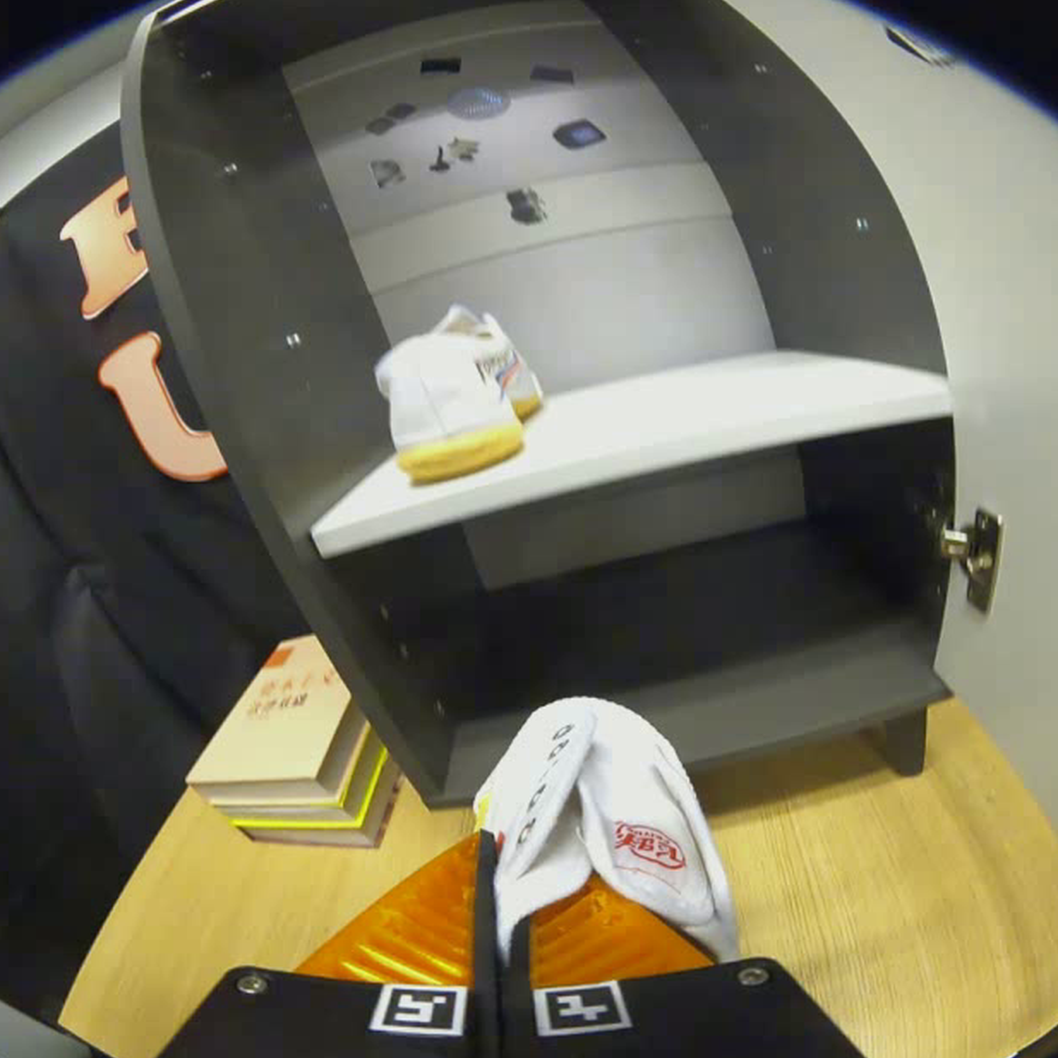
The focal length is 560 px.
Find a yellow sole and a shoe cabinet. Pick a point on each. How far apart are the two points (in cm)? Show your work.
Yellow sole: pixel (462, 453), depth: about 24.3 cm
Shoe cabinet: pixel (235, 309), depth: about 22.7 cm
Offset in the image plane: about 15.1 cm
Depth offset = 24.3 - 22.7 = 1.6 cm
Total distance = sqrt(offset in the image plane^2 + depth offset^2) = sqrt(15.1^2 + 1.6^2) = 15.2 cm
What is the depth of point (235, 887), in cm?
44.3
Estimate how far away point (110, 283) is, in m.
0.567
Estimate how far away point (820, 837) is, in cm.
31.3
